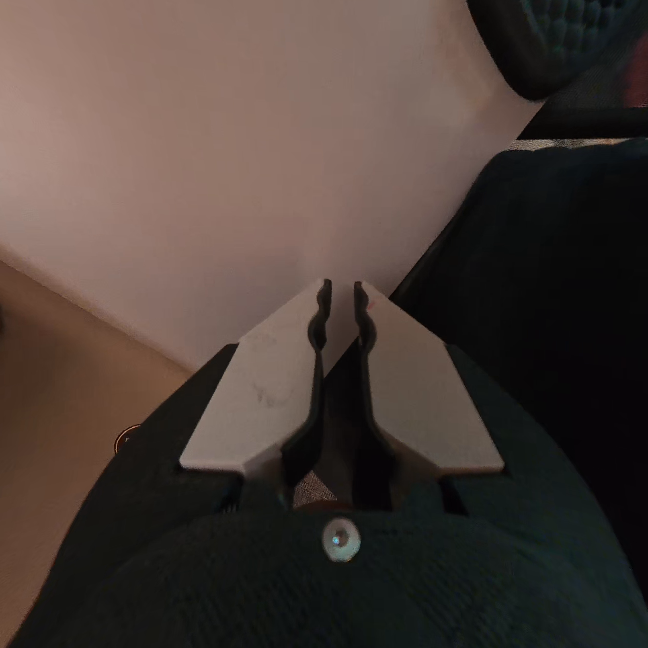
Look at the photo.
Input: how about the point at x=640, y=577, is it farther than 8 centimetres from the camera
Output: yes
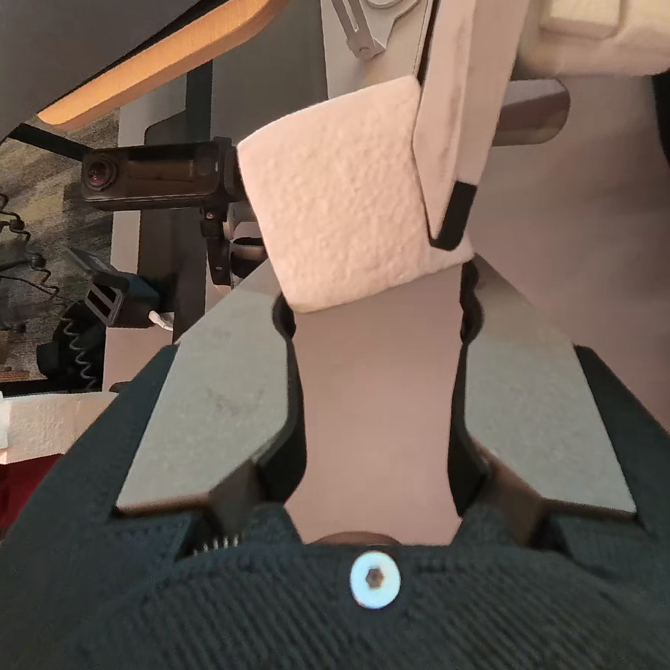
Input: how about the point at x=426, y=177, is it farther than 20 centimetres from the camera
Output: no
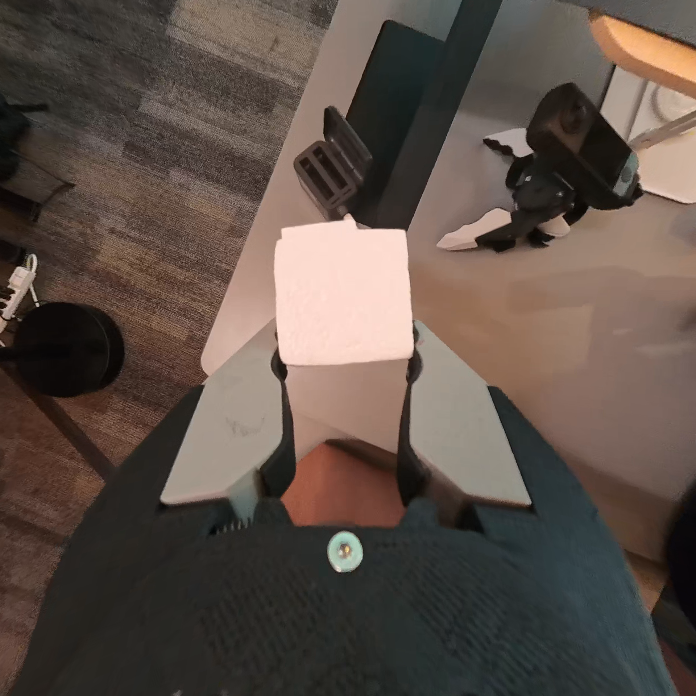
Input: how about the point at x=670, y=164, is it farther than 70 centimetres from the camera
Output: no
